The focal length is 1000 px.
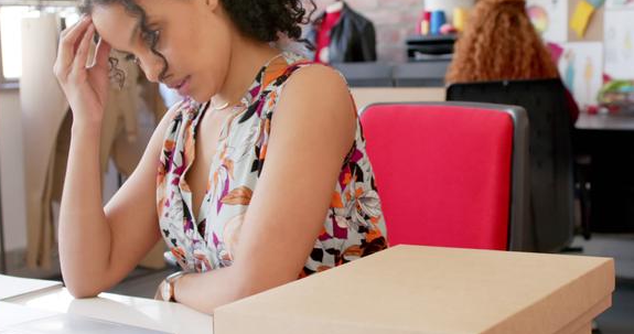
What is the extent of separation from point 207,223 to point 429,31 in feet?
10.5

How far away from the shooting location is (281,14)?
156 centimetres

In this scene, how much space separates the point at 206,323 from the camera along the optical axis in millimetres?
1305

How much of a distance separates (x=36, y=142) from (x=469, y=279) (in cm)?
391

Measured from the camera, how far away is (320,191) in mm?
1365

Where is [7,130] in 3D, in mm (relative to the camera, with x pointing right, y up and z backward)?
(-1459, 172, -4809)

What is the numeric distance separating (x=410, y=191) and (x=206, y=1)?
0.49 metres

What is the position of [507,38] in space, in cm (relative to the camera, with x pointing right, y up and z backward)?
(62, 42, -323)

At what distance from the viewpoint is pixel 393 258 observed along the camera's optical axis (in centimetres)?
103

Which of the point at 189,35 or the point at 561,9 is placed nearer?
the point at 189,35

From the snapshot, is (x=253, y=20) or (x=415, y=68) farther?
(x=415, y=68)

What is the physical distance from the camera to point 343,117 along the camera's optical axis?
4.74 feet

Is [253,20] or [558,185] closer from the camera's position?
[253,20]

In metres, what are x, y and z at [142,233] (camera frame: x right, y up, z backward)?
(-0.28, -0.11, -1.66)

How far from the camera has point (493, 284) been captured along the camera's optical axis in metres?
0.87

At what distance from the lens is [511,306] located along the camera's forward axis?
792 millimetres

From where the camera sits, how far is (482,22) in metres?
3.25

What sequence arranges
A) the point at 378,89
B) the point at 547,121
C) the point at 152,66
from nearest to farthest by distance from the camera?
the point at 152,66, the point at 547,121, the point at 378,89

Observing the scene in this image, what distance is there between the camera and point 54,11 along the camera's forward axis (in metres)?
4.80

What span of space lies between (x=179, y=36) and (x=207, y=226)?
0.94 feet

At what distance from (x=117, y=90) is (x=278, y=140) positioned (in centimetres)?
328

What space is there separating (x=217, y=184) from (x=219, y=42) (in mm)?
213

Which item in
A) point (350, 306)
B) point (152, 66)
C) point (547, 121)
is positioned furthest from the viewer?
point (547, 121)
